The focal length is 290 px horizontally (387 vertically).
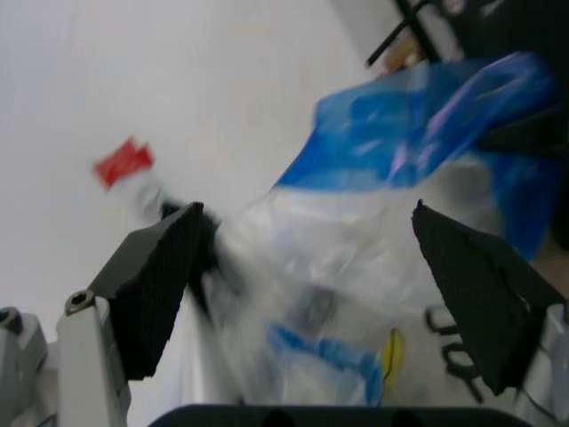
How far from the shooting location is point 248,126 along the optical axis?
15.49 inches

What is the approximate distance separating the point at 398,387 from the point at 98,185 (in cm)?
38.3

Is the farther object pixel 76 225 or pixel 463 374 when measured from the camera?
pixel 463 374

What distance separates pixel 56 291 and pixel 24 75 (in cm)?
16.0

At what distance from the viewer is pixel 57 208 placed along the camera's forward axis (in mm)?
268

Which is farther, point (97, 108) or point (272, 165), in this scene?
point (272, 165)

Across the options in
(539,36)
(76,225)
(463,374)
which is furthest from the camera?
(539,36)

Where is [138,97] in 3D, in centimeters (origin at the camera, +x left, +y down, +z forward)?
(16.4, -9.9, 32.7)

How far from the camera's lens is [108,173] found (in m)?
0.296

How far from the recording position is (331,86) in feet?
1.624

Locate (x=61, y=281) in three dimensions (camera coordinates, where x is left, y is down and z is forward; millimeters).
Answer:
(199, 45, 258)

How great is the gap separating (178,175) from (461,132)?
279 mm

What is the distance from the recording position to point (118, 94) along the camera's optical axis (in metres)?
0.317

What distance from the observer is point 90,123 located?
296 millimetres

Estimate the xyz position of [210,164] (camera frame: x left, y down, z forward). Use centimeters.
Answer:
(8.9, -4.6, 35.5)

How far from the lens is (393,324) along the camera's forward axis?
361mm

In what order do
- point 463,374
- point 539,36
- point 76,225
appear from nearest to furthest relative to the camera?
1. point 76,225
2. point 463,374
3. point 539,36

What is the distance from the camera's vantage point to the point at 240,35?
0.420 m

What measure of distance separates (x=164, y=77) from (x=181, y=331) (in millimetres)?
223

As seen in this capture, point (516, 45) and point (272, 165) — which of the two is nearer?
point (272, 165)

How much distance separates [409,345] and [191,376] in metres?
0.261

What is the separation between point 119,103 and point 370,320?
0.345 m

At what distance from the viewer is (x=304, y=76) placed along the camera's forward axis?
18.44 inches
